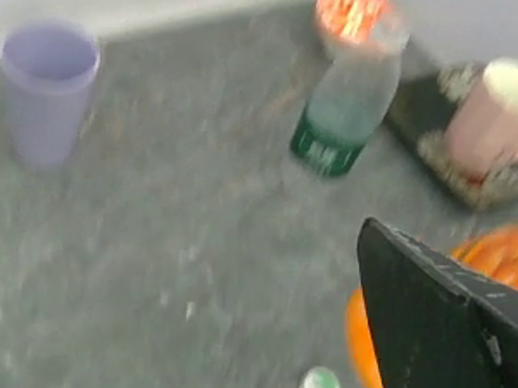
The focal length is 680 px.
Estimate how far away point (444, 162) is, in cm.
76.6
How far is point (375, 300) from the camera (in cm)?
13.7
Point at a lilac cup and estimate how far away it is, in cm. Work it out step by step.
Location: (50, 57)
Endpoints: (50, 21), (50, 168)
Size in the image = 168 − 21 = 147 px
Real size ≈ 14.2 cm
Depth = focal length × real size / size in the image = 680 × 14.2 / 147 = 65.7 cm
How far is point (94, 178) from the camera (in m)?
0.676
